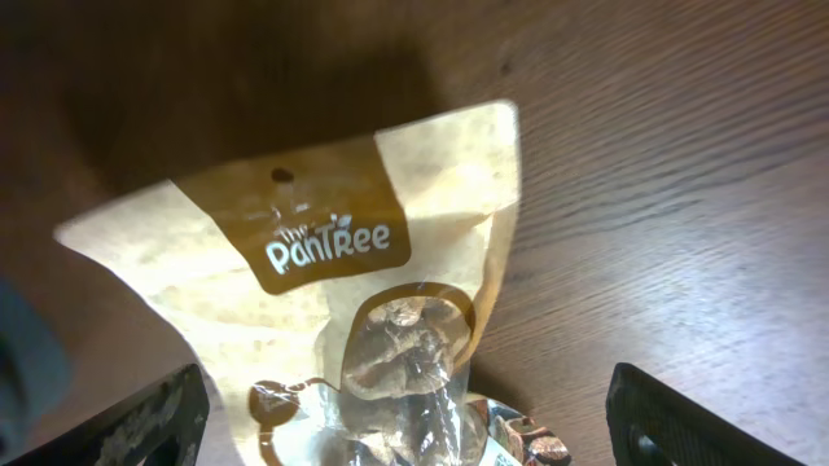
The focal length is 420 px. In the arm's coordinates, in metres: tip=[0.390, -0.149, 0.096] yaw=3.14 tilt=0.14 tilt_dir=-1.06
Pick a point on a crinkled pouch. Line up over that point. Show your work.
Crinkled pouch: at (315, 256)
Where the gripper would land: (424, 265)
Gap right in the picture ≈ -0.044 m
Gap up in the picture ≈ 0.001 m
Picture right, in the arm's axes = (cos(yaw), sin(yaw)) = (cos(3.14), sin(3.14)) = (-1.000, 0.002)
Picture up, in the arm's axes = (-sin(yaw), cos(yaw)) = (-0.002, -1.000)
Move = gap right × picture right + gap up × picture up = -0.044 × (-1.000, 0.002) + 0.001 × (-0.002, -1.000) = (0.044, -0.001) m
New position = tip + move = (0.390, -0.149) + (0.044, -0.001) = (0.434, -0.150) m
Length of the move = √(0.044² + (-0.001)²) = 0.044 m
Lined up before the move (within 0.02 m)? 0.044 ≥ 0.02, so no
